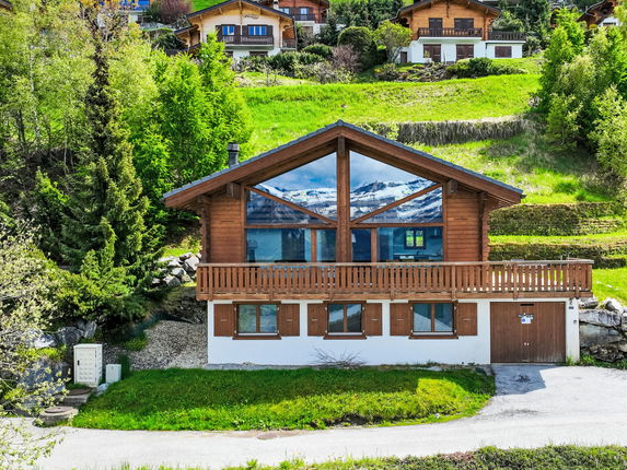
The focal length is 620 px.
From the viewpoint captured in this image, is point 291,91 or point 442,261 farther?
point 291,91

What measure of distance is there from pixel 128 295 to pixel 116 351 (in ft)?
5.90

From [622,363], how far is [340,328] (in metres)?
8.42

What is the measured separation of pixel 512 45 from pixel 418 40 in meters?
8.87

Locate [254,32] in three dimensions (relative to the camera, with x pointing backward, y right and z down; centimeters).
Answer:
(-5759, -548, -1879)

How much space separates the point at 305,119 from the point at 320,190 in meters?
22.0

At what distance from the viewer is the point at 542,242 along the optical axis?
2593 cm

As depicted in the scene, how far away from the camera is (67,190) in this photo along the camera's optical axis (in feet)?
88.9

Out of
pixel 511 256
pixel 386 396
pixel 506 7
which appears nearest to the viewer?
pixel 386 396

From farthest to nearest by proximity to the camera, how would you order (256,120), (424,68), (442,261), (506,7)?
(506,7)
(424,68)
(256,120)
(442,261)

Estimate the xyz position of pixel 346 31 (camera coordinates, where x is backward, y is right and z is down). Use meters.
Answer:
(-56.05, 2.95, -18.37)

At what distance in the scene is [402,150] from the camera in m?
18.6

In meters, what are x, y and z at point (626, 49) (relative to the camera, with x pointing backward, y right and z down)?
(-38.43, 19.26, -11.42)

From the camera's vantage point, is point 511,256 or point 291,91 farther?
point 291,91

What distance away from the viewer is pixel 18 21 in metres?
29.7

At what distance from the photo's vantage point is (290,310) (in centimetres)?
1912

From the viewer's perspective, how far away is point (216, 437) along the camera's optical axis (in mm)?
14876

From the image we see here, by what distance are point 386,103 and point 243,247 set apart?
25.8 m

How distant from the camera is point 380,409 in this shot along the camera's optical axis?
15.7 metres

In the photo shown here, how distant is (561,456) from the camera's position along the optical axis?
1307 cm

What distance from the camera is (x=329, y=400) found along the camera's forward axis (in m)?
16.1

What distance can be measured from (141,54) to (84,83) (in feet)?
13.4

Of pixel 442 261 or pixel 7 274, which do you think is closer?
pixel 7 274
